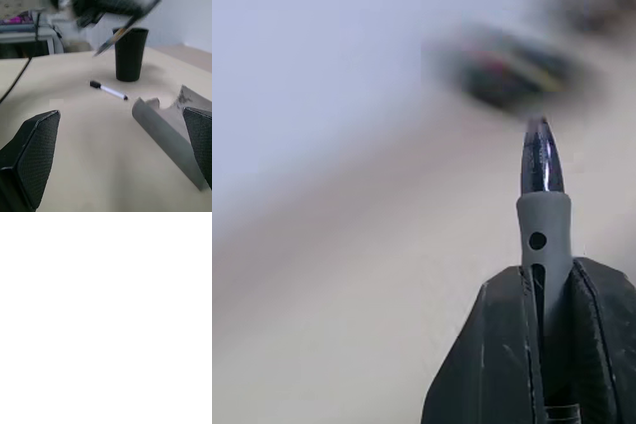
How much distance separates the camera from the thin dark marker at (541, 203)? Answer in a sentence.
That's 9.2 centimetres.

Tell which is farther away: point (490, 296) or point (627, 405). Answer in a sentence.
Point (490, 296) is deeper.

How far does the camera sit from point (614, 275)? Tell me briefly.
About 8.1 centimetres from the camera.

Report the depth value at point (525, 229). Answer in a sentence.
Point (525, 229) sits about 9.3 centimetres away.

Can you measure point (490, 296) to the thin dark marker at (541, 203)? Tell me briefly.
Approximately 2.3 centimetres.

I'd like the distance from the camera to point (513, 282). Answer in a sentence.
The camera is 8.2 centimetres from point (513, 282).

